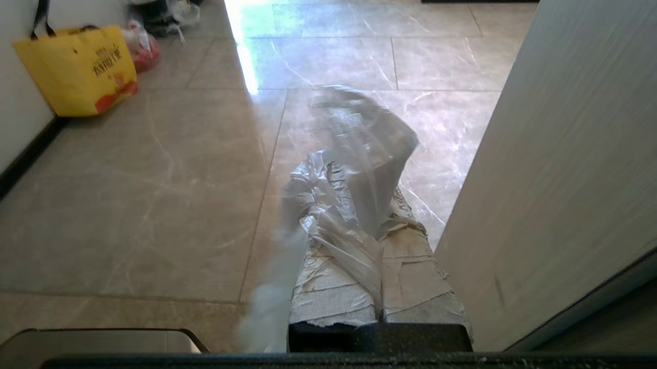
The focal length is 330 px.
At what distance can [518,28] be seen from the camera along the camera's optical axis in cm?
152.7

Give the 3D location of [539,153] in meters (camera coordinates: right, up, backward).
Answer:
(0.146, 0.022, -0.228)

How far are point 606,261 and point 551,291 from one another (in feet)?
0.18

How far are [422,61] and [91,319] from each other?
136.7 cm

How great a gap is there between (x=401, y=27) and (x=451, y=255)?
1425 millimetres

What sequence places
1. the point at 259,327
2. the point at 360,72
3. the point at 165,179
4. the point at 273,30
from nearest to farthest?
the point at 259,327, the point at 165,179, the point at 360,72, the point at 273,30

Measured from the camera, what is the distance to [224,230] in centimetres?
85.9

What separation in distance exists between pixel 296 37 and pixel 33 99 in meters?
1.01

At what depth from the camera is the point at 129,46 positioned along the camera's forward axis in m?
1.30

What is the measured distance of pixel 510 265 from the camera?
0.26 meters

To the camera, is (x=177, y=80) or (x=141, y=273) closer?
(x=141, y=273)

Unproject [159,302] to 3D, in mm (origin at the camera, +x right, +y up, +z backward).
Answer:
(-381, -263, -743)

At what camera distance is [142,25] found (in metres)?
1.50

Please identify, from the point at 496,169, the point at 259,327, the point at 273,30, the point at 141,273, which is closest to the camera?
the point at 496,169

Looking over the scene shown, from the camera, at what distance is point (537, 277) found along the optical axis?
225 millimetres

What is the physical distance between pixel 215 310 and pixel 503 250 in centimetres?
63.8

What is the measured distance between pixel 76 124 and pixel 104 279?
691 mm

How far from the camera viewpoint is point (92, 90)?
1.08 metres

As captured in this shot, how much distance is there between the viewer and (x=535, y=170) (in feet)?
0.76

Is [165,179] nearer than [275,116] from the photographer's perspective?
Yes

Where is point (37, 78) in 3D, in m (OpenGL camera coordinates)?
(-0.921, 0.340, -1.043)

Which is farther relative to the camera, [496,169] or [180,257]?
[180,257]

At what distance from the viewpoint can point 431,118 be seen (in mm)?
1127
